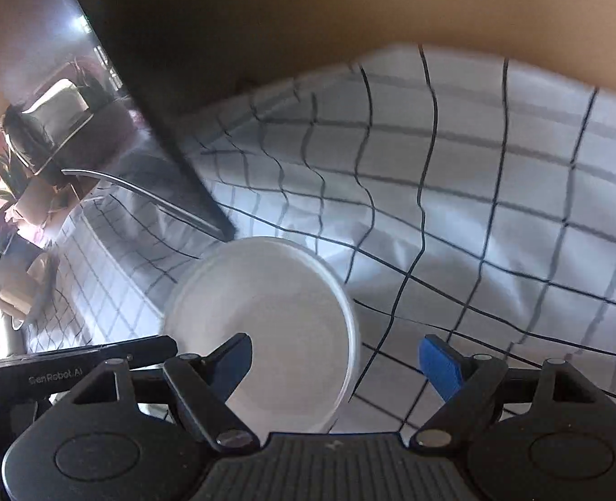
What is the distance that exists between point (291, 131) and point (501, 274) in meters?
0.193

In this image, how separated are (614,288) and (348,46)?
0.782 feet

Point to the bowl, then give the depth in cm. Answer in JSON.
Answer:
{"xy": [266, 330], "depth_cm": 24.1}

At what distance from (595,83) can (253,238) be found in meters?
0.236

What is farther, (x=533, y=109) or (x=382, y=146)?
(x=382, y=146)

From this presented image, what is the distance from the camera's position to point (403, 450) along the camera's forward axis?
0.167 feet

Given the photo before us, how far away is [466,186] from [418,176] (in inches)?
1.30

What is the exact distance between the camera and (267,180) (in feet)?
1.062

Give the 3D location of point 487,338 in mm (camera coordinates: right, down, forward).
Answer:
(126, 62, 210)

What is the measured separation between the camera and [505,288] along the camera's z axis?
188mm

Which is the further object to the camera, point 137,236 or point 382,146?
point 137,236

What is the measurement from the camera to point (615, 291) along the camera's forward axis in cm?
14.9

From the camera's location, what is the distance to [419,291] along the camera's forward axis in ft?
0.764

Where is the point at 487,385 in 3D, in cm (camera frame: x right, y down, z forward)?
(4.3, 3.3, 7.0)

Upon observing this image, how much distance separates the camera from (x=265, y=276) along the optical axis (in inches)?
9.44

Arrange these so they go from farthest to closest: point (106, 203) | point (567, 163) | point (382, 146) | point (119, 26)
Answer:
point (106, 203)
point (382, 146)
point (567, 163)
point (119, 26)

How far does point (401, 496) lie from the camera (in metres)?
0.040

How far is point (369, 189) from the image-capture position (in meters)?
0.241
